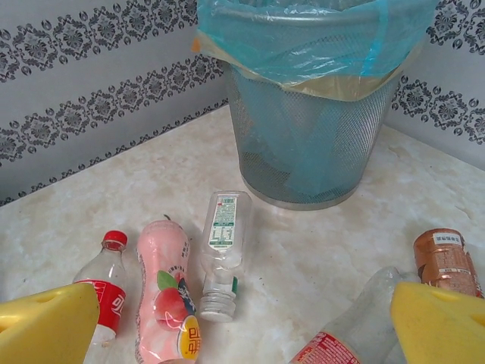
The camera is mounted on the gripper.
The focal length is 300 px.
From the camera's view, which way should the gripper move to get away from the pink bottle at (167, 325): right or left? right
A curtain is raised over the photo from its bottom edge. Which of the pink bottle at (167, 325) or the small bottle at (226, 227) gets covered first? the pink bottle
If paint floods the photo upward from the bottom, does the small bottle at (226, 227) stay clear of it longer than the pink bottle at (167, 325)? yes
